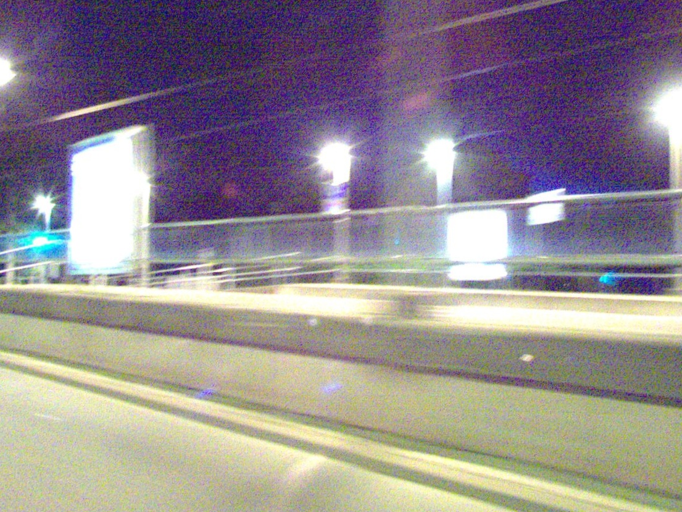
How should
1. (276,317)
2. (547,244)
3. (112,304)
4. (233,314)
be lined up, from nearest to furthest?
(547,244) < (276,317) < (233,314) < (112,304)

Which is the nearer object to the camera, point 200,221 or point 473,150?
point 200,221

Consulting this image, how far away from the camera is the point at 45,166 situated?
48.8m

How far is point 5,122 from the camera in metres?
51.4

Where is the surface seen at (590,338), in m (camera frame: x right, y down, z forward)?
(1.59, 0.51, 3.97)

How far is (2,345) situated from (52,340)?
151 cm

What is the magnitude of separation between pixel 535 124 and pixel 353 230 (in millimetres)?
38933

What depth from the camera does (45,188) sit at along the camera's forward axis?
48358 mm

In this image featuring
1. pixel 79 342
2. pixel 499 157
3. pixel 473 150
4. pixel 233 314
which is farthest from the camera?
pixel 499 157

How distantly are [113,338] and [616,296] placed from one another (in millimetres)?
9462

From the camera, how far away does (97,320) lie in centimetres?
802

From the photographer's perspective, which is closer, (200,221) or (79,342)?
(200,221)

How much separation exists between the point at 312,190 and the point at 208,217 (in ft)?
148

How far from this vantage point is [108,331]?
7.98 meters

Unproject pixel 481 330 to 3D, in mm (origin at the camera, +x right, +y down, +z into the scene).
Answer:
(993, 510, 4408)

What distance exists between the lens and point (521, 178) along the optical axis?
44.2 m

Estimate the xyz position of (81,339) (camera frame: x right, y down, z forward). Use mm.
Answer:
(-3535, 1108, 8306)

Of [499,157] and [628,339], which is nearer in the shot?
[628,339]

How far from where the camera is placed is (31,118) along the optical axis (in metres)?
47.4

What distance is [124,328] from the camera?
303 inches

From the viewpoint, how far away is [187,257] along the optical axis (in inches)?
280

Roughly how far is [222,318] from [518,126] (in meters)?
8.17

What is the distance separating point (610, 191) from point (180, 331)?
4709mm
